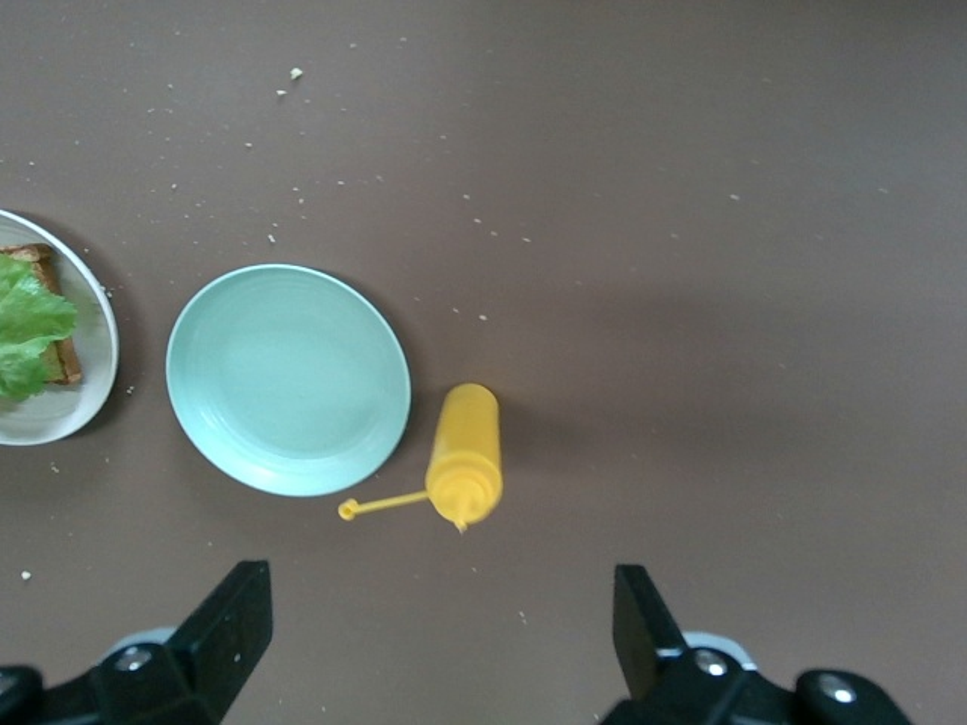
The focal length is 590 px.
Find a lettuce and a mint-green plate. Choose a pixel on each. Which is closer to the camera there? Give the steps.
Lettuce: at (38, 317), depth ≈ 44.8 cm
Mint-green plate: at (290, 376), depth ≈ 49.3 cm
Compare the depths: 44.8 < 49.3
Closer: lettuce
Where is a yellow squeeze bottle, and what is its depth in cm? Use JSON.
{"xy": [464, 479], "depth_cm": 36.7}
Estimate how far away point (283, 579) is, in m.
0.560
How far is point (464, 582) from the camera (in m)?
0.557
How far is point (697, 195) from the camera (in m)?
0.448
